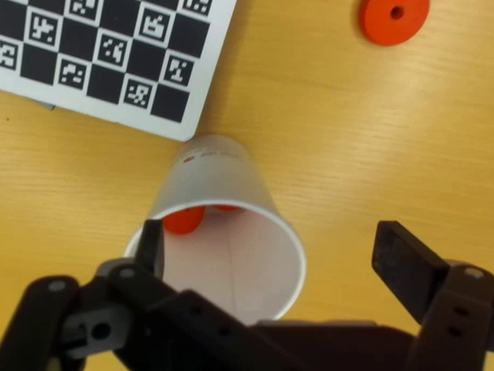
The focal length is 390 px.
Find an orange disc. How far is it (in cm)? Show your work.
Position in the image: (396, 4)
Edge pixels: (359, 14), (427, 14)
Apparent span = 427 - 359 = 68 px
Physical span ≈ 3.7 cm
Distance from the camera = focal length * physical span / apparent span = 390 * 3.7 / 68 = 21.2 cm
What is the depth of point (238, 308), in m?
0.217
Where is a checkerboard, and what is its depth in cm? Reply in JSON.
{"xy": [102, 49], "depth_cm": 22.8}
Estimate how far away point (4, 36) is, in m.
0.225
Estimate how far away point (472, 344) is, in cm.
8.1
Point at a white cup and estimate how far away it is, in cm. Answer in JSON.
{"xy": [235, 261], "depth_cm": 24.7}
